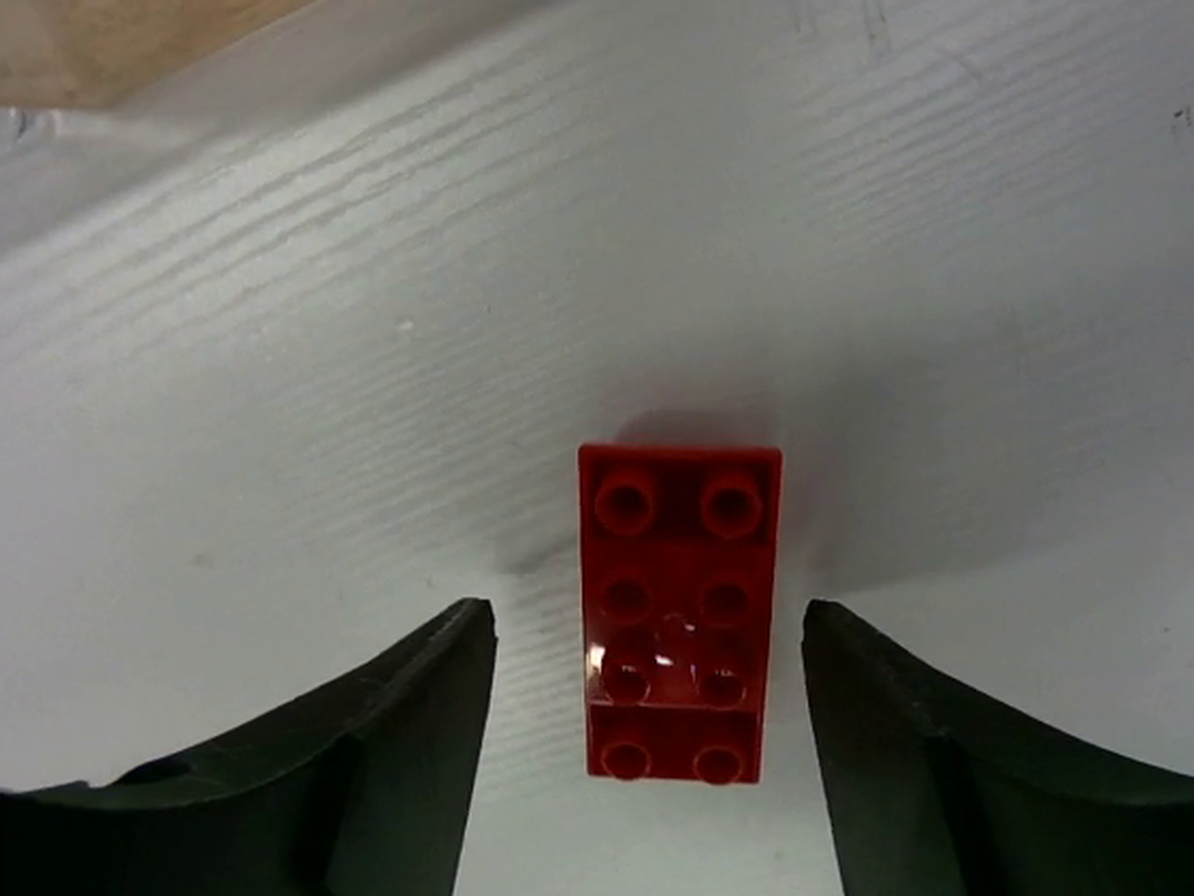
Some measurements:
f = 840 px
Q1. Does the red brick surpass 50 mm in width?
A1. no

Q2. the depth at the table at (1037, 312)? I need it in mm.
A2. 136 mm

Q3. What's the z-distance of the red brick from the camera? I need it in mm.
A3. 139 mm

